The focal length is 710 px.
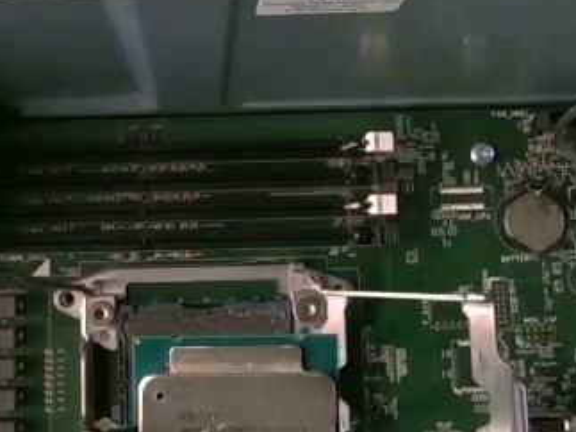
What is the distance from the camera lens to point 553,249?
0.853 feet

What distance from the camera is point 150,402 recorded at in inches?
6.02

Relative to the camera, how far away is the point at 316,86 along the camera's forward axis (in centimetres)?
22.0

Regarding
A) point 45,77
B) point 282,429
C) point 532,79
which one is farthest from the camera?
point 532,79

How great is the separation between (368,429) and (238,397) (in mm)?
106

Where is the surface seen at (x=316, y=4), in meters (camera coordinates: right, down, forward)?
(0.006, -0.043, 0.144)

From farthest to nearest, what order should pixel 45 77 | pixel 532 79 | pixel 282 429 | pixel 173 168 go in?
pixel 173 168, pixel 532 79, pixel 45 77, pixel 282 429

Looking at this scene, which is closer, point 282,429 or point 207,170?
point 282,429

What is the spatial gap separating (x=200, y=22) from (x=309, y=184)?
107 mm

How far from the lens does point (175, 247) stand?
0.800 feet

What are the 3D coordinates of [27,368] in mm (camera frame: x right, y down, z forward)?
(-89, 53, 237)

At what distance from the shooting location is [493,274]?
25.8 cm

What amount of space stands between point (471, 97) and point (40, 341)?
0.557 feet

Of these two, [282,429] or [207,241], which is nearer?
[282,429]

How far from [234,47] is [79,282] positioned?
0.112 meters

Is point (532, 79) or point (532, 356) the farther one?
point (532, 356)

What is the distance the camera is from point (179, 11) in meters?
0.140

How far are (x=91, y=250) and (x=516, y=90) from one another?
0.494 feet

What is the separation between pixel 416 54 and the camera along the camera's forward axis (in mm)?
188

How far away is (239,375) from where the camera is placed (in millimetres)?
158

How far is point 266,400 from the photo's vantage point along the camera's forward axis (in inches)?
6.19

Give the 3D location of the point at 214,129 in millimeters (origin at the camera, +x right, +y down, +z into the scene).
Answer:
(-26, -31, 248)

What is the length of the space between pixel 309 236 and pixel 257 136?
39 millimetres
